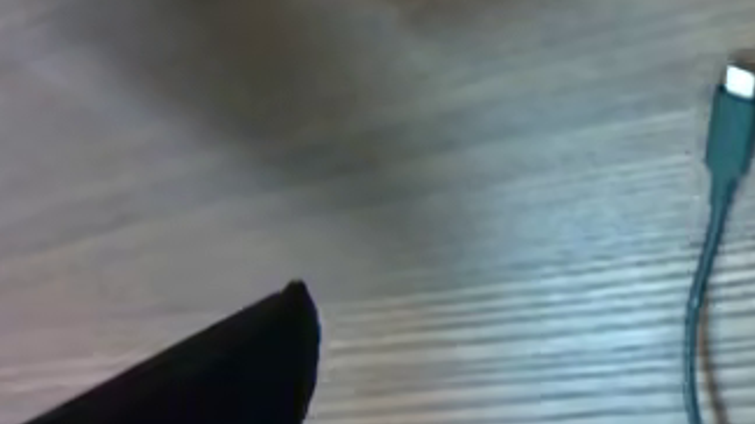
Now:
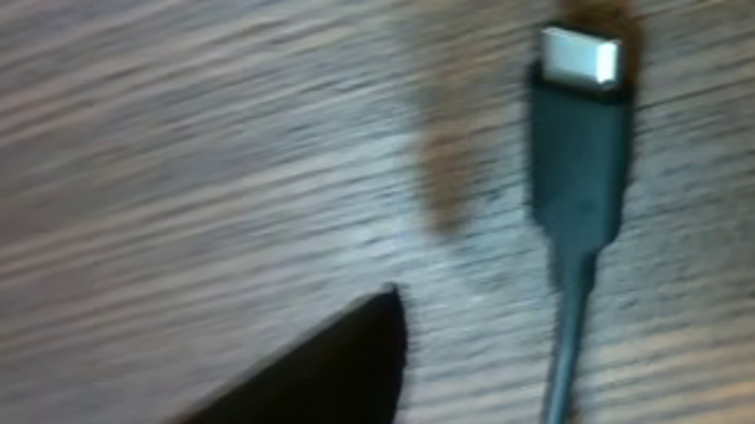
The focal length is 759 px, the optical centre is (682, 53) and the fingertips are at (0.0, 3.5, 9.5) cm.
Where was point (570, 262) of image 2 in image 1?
[719, 190]
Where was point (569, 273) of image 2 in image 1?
[718, 198]
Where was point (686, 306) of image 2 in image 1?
out of view
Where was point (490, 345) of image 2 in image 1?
[668, 246]
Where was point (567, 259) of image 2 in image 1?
[718, 189]
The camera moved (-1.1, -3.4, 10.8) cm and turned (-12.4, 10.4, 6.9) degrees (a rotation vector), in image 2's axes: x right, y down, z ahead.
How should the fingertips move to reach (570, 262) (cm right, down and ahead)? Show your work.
In image 1: (719, 190)
Lens distortion: small
Corrected for the turn = (719, 190) rotated by (12.4, -10.4, -6.9) degrees = (587, 27)
Disparity in y = 27 - 262 = -235 px
Pixels from centre = 27 - 53 = -26 px
Depth = (focal length * move down - pixels from centre * move ahead) / disparity = (759 * (-3.4) - (-26) * 10.8) / (-235) = (-2580.6 - (-280.8)) / (-235) = -2299.8 / (-235) = 9.8 cm
Right of the camera = (x - centre x) * depth / focal length = (570 - 682) * 9.8 / 759 = -1.4 cm
Down from the camera = (y - centre y) * depth / focal length = (262 - 53) * 9.8 / 759 = 2.7 cm
From the fingertips = (right, down, depth) - fingertips = (-1.4, 2.7, 9.8) - (0.0, 3.5, 9.5) = (-1.4, -0.8, 0.3) cm
Is that point where the fingertips would close? maybe
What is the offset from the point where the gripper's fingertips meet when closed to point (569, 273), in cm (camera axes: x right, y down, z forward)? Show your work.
In image 1: (718, 198)
Lens distortion: small
Corrected for the turn = (718, 198) rotated by (12.4, -10.4, -6.9) degrees = (587, 35)
Disparity in y = 35 - 273 = -238 px
Pixels from centre = 35 - 53 = -18 px
Depth = (focal length * move down - pixels from centre * move ahead) / disparity = (759 * (-3.4) - (-18) * 10.8) / (-238) = (-2580.6 - (-194.4)) / (-238) = -2386.2 / (-238) = 10.0 cm
Right of the camera = (x - centre x) * depth / focal length = (569 - 682) * 10.0 / 759 = -1.5 cm
Down from the camera = (y - centre y) * depth / focal length = (273 - 53) * 10.0 / 759 = 2.9 cm
From the fingertips = (right, down, depth) - fingertips = (-1.5, 2.9, 10.0) - (0.0, 3.5, 9.5) = (-1.5, -0.6, 0.5) cm
Is that point where the fingertips would close? maybe
